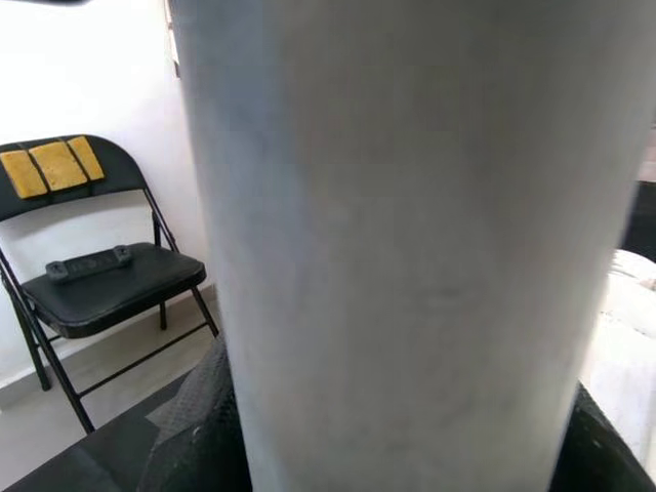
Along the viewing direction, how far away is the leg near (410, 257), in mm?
Looks like 48 millimetres.

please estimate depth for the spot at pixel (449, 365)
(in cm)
It's 5.2 centimetres away.

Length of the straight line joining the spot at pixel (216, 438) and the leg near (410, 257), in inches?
Looks like 1.5 inches.

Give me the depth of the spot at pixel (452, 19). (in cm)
I'd say 4.0 centimetres.

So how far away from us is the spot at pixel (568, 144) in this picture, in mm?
I'd estimate 43 millimetres.

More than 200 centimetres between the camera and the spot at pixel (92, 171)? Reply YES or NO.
NO

